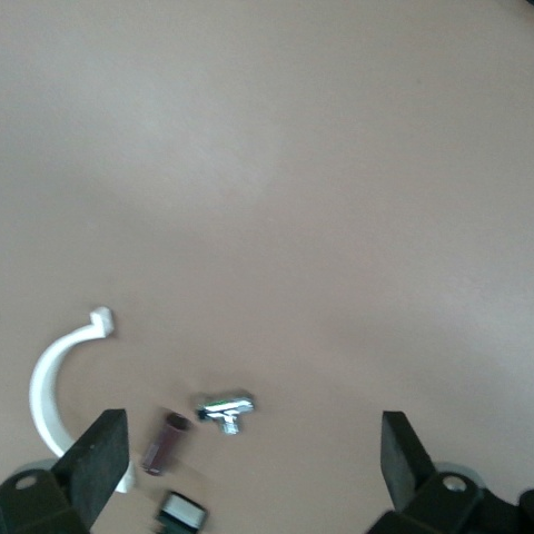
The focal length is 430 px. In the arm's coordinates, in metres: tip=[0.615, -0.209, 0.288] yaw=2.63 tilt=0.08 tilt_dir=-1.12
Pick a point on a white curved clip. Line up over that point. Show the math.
White curved clip: at (41, 394)
Spot straight below the gripper: (289, 317)
Gap right in the image ≈ -0.272 m
Gap up in the image ≈ -0.080 m
Image right, in the arm's axes = (cos(yaw), sin(yaw)) = (cos(2.63), sin(2.63)) = (-0.872, 0.490)
Image up, in the arm's axes = (-sin(yaw), cos(yaw)) = (-0.490, -0.872)
Move = gap right × image right + gap up × image up = -0.272 × (-0.872, 0.490) + (-0.080) × (-0.490, -0.872) = (0.276, -0.064) m
Target = tip + move = (0.615, -0.209) + (0.276, -0.064) = (0.891, -0.273) m
Distance to move = √(0.276² + (-0.064)²) = 0.283 m
Lined up before moving (within 0.02 m)? 0.283 ≥ 0.02, so no
